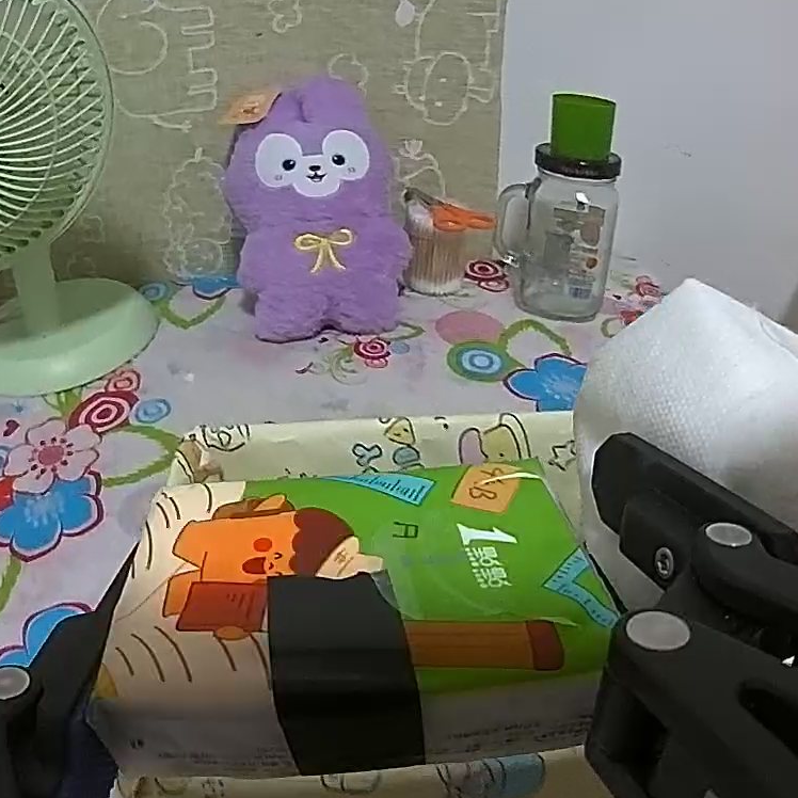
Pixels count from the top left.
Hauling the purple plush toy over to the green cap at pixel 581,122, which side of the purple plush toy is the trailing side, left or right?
left
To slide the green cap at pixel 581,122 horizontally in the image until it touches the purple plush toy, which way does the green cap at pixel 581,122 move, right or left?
left
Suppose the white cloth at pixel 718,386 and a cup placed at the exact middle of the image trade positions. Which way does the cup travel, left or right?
right
